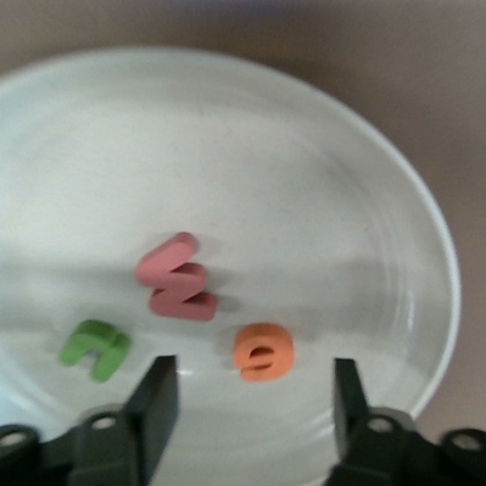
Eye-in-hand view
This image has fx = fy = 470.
<question>How far do I need to slide sideways to line up with the pale round plate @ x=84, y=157? Report lengths in cm. Round it. Say it as you would aloud.</question>
<answer>Six centimetres to the left.</answer>
<question>Which vertical adjustment, up or down in the camera picture, aims the jaws straight at the pale round plate?</question>
<answer>Up.</answer>
